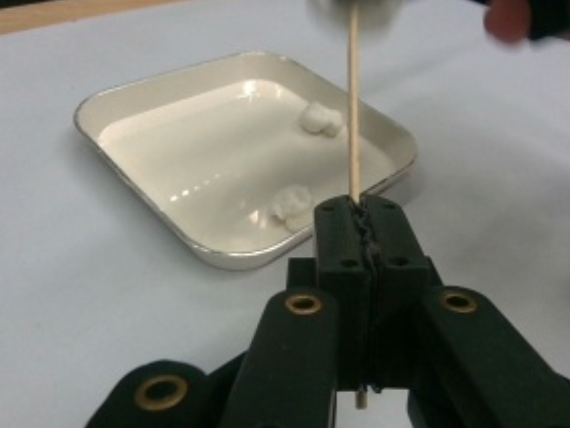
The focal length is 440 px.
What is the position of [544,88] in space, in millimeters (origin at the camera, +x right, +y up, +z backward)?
(223, 108, -364)

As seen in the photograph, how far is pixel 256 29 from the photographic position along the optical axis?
388 mm

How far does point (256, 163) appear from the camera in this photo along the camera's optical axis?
25.4 cm

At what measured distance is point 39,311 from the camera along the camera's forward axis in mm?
179

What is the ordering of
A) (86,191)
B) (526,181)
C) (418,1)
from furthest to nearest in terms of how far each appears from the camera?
(418,1) → (526,181) → (86,191)

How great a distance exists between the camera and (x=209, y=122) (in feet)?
0.912

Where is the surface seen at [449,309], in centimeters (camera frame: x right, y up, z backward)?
(2.7, -1.6, -7.0)

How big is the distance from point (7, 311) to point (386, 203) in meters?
0.157

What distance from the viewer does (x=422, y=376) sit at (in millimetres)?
74

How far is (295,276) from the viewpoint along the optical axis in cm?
8.8

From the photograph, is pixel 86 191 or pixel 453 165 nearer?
pixel 86 191

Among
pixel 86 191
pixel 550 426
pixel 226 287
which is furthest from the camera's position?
pixel 86 191

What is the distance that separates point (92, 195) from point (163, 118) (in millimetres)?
73

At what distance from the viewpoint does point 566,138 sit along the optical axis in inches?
12.18

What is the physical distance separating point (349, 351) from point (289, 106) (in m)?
0.243

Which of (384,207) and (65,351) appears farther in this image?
(65,351)

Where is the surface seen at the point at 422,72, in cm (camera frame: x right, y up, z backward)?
(11.5, 11.8, -36.1)

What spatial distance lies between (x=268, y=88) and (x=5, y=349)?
22.4 cm

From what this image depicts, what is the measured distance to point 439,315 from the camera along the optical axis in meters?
0.068

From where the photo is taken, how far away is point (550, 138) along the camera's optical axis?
0.307 m

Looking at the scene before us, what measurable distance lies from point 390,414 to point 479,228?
0.397ft

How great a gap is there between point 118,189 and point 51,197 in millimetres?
31

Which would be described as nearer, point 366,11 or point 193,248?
point 366,11
